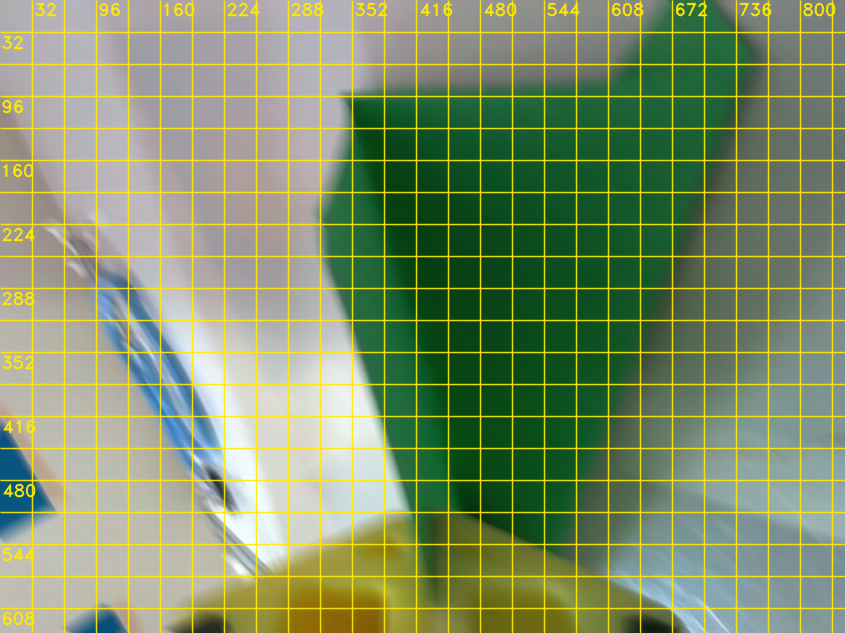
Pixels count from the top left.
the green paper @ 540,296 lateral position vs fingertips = right: 1.9 cm
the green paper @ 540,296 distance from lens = 11.3 cm
